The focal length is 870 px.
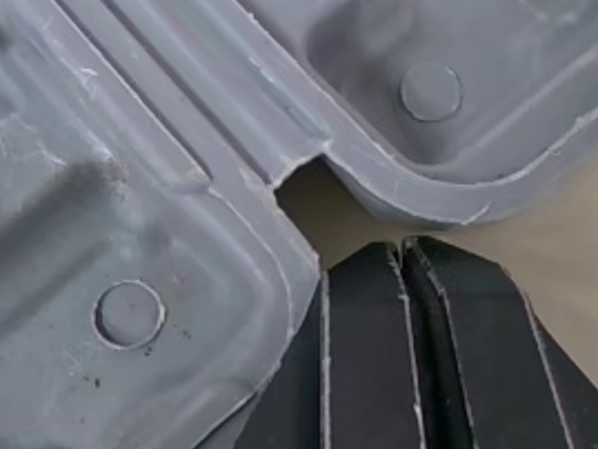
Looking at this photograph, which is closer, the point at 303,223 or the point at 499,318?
the point at 499,318

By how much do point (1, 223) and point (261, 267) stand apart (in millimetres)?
30

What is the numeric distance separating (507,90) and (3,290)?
0.218 ft

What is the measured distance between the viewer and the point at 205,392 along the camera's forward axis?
9.5 cm

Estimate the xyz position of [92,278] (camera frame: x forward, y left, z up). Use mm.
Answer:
(103, 24, -6)

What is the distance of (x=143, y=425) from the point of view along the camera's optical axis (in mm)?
96

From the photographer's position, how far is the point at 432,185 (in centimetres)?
9.2

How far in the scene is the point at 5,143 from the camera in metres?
0.10

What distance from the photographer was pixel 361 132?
9.4cm

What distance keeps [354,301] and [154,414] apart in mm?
31

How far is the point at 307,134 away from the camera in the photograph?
9.4 centimetres

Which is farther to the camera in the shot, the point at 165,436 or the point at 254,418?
the point at 165,436

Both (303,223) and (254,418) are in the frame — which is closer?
(254,418)

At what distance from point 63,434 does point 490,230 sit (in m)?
0.06

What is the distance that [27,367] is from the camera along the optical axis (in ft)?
0.33

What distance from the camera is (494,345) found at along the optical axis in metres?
0.07

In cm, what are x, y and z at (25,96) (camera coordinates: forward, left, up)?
(10.2, 3.2, 1.5)

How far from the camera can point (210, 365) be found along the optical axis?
0.10 meters

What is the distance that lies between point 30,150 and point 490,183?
5.2 centimetres

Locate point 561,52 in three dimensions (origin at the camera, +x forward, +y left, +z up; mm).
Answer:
(113, -34, 23)
